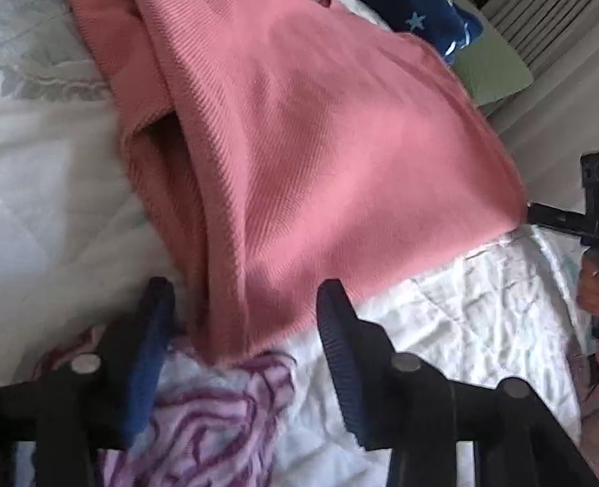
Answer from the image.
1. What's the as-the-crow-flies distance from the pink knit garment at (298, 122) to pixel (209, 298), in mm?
94 mm
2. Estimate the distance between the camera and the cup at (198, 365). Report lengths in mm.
no cup in this image
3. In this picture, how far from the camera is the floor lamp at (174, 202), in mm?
can't see any floor lamp
